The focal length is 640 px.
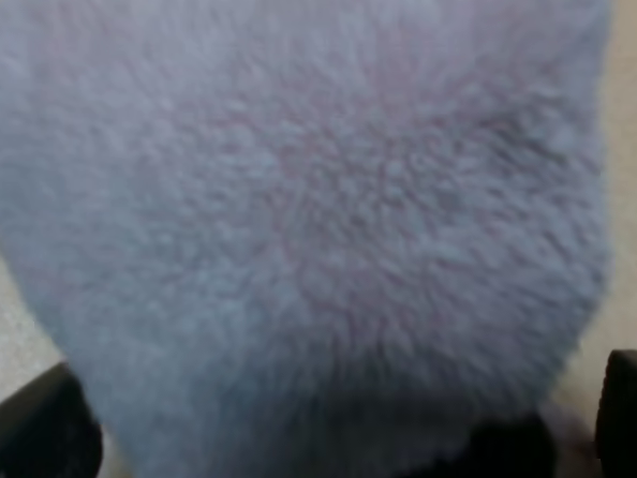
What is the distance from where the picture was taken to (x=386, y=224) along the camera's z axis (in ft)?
0.212

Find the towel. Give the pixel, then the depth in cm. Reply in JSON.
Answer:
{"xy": [306, 193], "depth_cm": 6.5}

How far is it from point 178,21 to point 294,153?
0.060 feet

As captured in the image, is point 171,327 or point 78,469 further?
point 78,469

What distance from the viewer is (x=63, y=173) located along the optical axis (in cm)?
7.4

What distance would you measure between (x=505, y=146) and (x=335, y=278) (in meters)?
0.022

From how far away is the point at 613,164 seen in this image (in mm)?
145

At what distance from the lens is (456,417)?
0.077 m

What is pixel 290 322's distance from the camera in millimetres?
69

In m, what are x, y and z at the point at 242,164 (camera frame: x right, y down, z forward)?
(-0.008, -0.008, 0.066)

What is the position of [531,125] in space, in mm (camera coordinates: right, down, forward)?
(21, -11, 64)

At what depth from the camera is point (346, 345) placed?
0.227ft

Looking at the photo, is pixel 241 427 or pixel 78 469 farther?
pixel 78 469

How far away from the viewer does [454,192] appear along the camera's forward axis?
64mm

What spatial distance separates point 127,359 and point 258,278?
2.2cm

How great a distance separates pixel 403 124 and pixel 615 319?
0.112 meters

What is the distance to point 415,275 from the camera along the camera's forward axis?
66 mm
